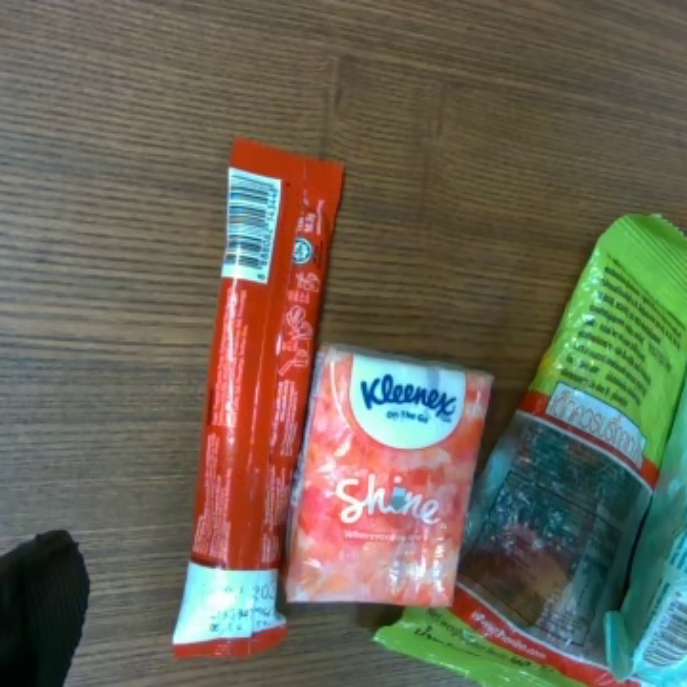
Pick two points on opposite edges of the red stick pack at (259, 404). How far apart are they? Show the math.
Physical size: about 2.8 cm
Edge pixels: (207, 398), (303, 410)
Size in pixels = sqrt((303 - 207)^2 + (410 - 398)^2) = 97 px
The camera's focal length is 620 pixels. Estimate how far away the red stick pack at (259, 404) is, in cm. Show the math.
Distance = focal length * physical size / size in pixels = 620 * 2.8 / 97 = 17.9 cm
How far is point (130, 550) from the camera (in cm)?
18.3
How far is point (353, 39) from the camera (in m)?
0.20
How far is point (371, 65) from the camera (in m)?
0.20
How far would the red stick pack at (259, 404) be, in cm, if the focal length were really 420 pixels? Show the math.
Distance = focal length * physical size / size in pixels = 420 * 2.8 / 97 = 12.1 cm
